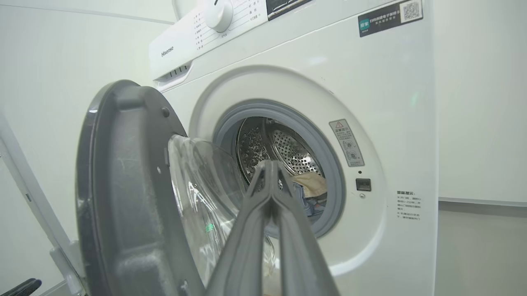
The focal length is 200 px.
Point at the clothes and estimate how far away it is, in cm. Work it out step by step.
Pixel: (309, 193)
Endpoints: (307, 172), (312, 197)
Size in pixels = √((312 − 307)² + (197 − 172)²) = 25 px
Actual size ≈ 6.3 cm
Distance = focal length × actual size / size in pixels = 200 × 6.3 / 25 = 50.4 cm
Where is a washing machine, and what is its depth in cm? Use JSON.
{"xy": [395, 102], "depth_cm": 23.0}
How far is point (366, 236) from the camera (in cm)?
32.0
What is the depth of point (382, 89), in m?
0.233
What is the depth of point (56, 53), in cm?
78.9
